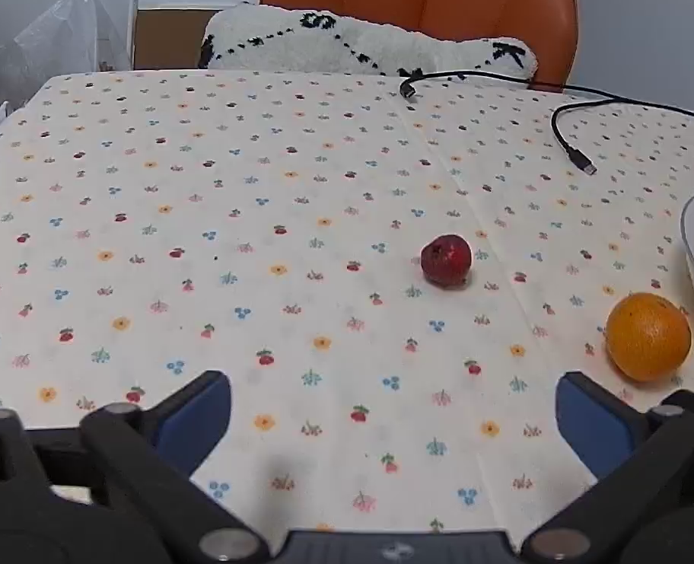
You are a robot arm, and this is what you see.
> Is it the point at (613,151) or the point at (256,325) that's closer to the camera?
The point at (256,325).
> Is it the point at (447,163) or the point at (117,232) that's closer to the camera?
The point at (117,232).
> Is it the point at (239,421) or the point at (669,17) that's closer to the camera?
The point at (239,421).
